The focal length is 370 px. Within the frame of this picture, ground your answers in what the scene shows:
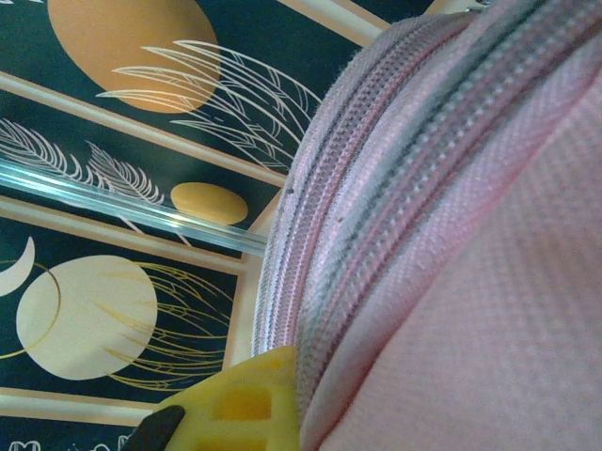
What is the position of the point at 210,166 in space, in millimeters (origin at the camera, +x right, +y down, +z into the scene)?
(-181, -125, 741)

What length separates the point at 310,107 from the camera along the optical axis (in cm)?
59.2

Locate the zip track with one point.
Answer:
(395, 188)

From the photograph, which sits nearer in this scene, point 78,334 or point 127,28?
point 127,28

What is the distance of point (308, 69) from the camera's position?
0.533 meters

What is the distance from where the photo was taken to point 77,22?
1.608 ft

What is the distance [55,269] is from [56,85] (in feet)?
1.223

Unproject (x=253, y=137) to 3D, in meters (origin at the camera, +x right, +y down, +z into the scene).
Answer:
(-0.084, -0.164, 0.661)

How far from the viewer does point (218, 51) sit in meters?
0.516

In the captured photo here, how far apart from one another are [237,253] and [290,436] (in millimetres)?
917

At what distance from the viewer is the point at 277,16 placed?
1.537ft

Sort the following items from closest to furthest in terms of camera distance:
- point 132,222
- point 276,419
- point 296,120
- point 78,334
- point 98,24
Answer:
point 276,419
point 98,24
point 296,120
point 78,334
point 132,222

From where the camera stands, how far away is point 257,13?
46.7 centimetres

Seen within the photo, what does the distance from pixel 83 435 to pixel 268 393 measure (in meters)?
0.790

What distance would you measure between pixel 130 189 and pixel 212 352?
0.408 m

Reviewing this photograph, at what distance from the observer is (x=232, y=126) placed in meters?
0.639

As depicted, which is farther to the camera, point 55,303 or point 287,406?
point 55,303

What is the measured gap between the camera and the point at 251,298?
0.920 meters
